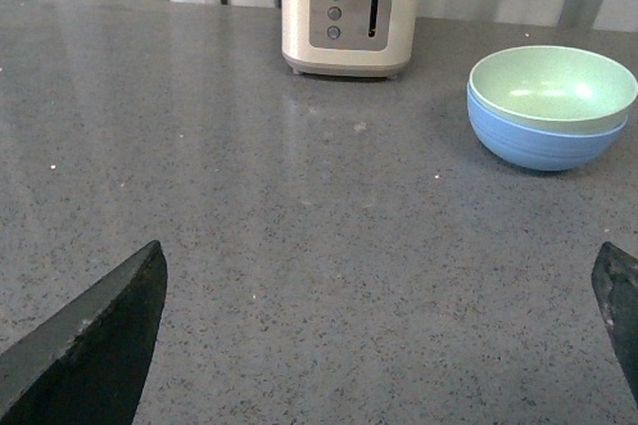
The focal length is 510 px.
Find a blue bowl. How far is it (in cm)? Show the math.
Position in the image: (542, 143)
Endpoints: (470, 121), (604, 149)
Apparent size = sqrt((604 - 470)^2 + (149 - 121)^2) = 137 px
True size: about 10.9 cm
Distance = focal length * true size / apparent size = 510 * 10.9 / 137 = 40.6 cm
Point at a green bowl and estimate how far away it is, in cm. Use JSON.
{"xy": [553, 87], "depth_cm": 50.3}
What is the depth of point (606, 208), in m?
0.408
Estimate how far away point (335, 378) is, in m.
0.277
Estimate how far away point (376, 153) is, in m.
0.465
